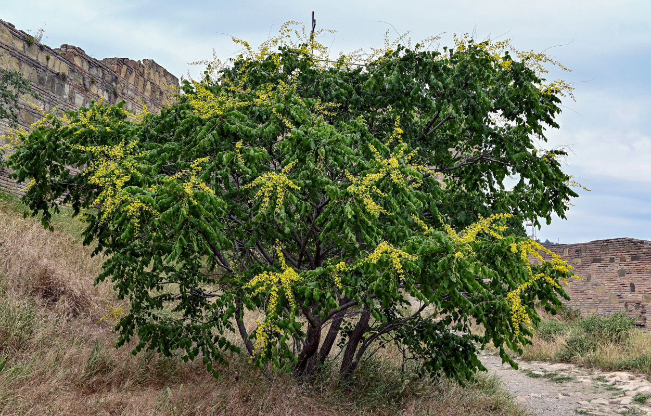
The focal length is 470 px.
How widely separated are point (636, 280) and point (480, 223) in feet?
34.8

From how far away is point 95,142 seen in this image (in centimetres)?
413

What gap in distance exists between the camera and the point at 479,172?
17.9ft

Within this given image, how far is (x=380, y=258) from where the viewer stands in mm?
2906

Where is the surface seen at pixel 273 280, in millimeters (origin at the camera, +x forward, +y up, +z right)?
(3348, -519, -375)

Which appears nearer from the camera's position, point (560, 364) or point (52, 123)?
point (52, 123)

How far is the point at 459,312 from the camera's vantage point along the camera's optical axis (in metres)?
4.20

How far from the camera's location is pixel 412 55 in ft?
14.6

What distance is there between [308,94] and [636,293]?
10.9 metres

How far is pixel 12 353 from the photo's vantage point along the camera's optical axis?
172 inches

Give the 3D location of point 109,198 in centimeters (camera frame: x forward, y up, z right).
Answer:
(318, 6, -147)

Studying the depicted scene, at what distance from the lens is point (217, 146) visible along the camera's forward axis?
369 centimetres

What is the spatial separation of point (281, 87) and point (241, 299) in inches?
77.3

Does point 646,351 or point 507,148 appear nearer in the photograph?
point 507,148

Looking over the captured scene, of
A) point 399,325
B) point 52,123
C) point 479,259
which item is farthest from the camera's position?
point 399,325

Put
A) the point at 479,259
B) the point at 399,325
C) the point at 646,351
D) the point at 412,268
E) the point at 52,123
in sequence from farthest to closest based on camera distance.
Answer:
the point at 646,351, the point at 399,325, the point at 52,123, the point at 479,259, the point at 412,268

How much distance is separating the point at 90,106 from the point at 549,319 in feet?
39.5

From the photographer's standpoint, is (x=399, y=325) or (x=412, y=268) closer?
(x=412, y=268)

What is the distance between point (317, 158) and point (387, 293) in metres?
1.12

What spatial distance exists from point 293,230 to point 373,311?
1.37m

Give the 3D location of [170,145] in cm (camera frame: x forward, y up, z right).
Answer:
(361, 48, -120)

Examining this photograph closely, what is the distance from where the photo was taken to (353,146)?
3.88m

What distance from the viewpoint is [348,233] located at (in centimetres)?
300
